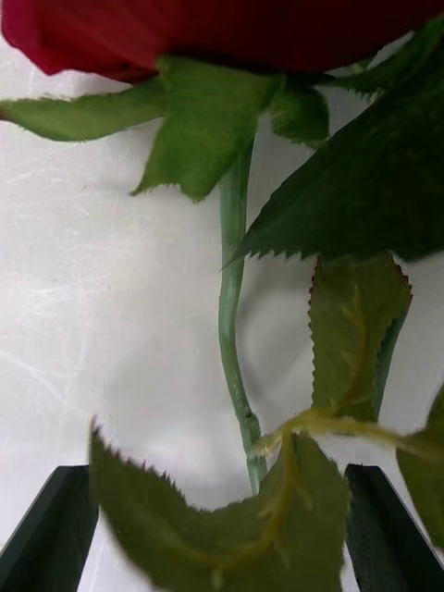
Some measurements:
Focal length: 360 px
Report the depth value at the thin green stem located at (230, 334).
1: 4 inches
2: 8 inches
1
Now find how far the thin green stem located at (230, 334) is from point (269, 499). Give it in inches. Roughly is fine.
2 inches
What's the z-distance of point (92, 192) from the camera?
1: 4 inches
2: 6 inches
1
